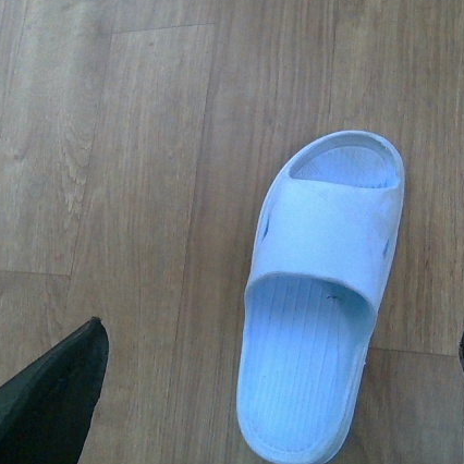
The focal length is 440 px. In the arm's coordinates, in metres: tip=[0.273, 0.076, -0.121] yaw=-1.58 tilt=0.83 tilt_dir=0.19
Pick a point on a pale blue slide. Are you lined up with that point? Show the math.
Pale blue slide: at (285, 334)
Where the gripper would land, going straight down: (310, 357)
Error right in the image ≈ -0.016 m
Error up in the image ≈ 0.015 m
Image right, in the arm's axes = (cos(yaw), sin(yaw)) = (cos(-1.58), sin(-1.58)) = (-0.009, -1.000)
Image up, in the arm's axes = (-sin(yaw), cos(yaw)) = (1.000, -0.009)
Move = error right · image right + error up · image up = -0.016 · (-0.009, -1.000) + 0.015 · (1.000, -0.009) = (0.015, 0.016) m
Goal = tip + move = (0.273, 0.076) + (0.015, 0.016) = (0.288, 0.092) m
Length of the move = √(0.015² + 0.016²) = 0.022 m
Lined up (within 0.02 m)? 0.022 ≥ 0.02, so no
